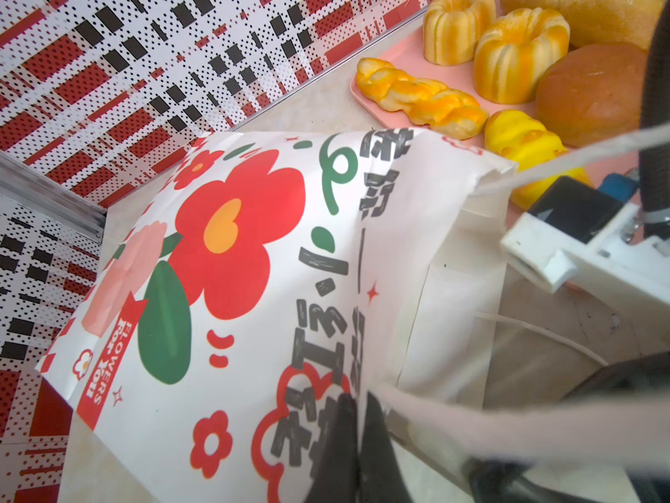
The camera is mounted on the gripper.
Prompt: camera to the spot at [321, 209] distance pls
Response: I'd estimate 14.4 cm.

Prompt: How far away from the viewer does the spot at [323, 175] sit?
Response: The camera is 15.0 cm from the spot at [323, 175].

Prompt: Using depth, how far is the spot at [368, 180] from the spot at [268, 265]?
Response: Around 6.4 cm, point to point.

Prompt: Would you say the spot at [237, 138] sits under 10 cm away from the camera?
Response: nope

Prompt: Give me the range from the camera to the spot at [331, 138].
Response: I'd estimate 16.6 cm.

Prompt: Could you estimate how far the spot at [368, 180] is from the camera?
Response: 14.1 cm.

